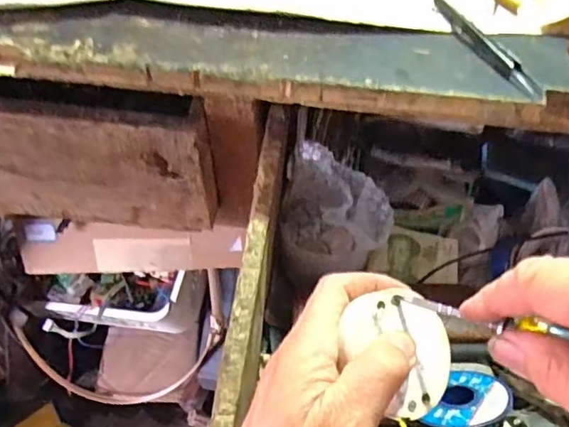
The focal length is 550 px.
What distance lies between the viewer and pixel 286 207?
0.459 m

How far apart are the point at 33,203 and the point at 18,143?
9.0 centimetres

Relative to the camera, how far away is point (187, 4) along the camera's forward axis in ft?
1.270

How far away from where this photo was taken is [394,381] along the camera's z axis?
0.240 meters

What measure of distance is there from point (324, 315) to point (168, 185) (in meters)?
0.247

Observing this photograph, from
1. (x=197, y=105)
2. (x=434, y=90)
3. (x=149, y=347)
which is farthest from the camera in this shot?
(x=149, y=347)

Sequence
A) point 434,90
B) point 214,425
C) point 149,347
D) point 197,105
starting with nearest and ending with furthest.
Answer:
point 214,425
point 434,90
point 197,105
point 149,347

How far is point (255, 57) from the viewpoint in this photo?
356 mm

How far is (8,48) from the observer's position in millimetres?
365

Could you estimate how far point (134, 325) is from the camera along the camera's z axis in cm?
83.1

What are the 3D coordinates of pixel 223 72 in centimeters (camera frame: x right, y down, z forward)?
(-3.8, -8.7, 34.8)

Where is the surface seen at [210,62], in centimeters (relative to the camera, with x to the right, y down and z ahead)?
(-4.6, -9.6, 35.4)

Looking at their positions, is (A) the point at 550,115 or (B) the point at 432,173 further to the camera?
(B) the point at 432,173

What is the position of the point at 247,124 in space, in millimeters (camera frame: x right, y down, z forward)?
(-30, -71, 449)

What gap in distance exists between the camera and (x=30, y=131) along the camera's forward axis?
0.436 meters

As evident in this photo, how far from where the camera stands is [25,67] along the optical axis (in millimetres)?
369

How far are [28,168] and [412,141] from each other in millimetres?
327

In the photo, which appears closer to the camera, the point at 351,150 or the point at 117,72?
the point at 117,72

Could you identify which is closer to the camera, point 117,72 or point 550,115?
point 117,72

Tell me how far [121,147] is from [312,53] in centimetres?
17.4

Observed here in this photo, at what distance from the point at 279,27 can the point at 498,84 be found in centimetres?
14.8

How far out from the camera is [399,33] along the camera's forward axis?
37.5 centimetres

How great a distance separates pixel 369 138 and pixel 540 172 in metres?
0.161
